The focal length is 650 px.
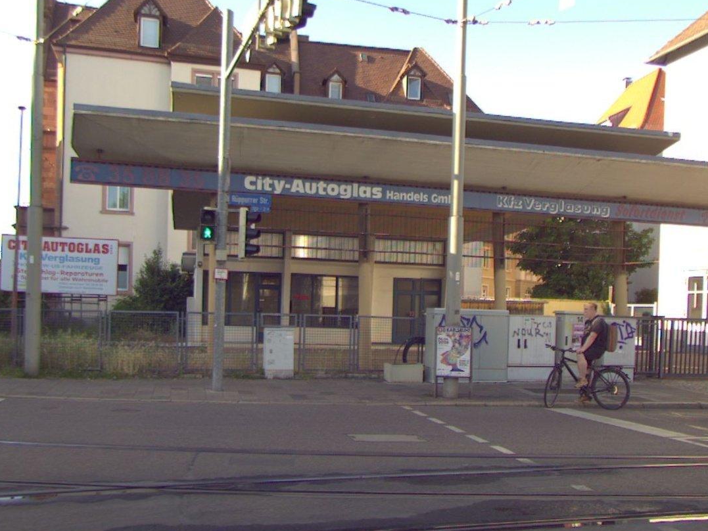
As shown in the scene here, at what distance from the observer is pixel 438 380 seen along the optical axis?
1277 cm

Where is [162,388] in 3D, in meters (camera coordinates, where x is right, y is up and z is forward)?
(-3.15, -1.94, 10.35)

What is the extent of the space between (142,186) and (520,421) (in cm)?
2686

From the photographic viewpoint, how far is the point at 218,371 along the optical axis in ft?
37.5

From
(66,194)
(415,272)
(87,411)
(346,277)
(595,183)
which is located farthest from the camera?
(66,194)

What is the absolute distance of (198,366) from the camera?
42.2 ft

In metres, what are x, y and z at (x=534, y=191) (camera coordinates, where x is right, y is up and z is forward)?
(4.25, 1.66, 15.81)

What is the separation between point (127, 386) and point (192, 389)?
3.49ft

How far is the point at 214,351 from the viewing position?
11302mm

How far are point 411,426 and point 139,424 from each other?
3.23m

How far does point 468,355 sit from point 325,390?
3.96 meters

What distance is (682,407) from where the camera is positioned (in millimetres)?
10803

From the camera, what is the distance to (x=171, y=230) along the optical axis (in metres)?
31.5

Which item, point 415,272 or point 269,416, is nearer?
point 269,416

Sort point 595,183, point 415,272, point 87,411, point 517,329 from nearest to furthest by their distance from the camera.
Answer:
point 87,411
point 517,329
point 595,183
point 415,272

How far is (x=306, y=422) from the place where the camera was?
25.5ft

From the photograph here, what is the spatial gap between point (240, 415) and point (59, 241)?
18573mm

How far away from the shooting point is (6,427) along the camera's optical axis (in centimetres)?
670

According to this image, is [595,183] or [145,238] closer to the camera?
[595,183]

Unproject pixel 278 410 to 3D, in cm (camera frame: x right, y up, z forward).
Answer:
(-103, -188, 857)

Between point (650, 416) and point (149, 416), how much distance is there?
710 centimetres

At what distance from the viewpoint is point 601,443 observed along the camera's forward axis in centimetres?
725

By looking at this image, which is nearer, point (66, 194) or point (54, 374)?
point (54, 374)
